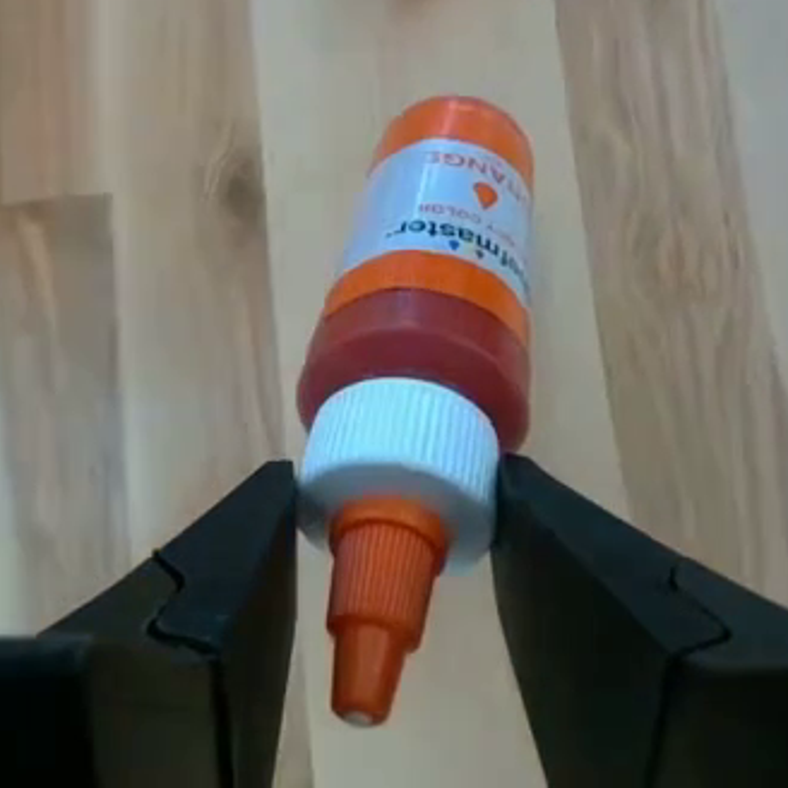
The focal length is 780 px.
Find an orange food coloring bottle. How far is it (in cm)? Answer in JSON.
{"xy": [412, 383], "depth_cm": 10.1}
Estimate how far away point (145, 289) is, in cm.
21.7
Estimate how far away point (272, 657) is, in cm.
8.3
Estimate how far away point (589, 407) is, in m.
0.211
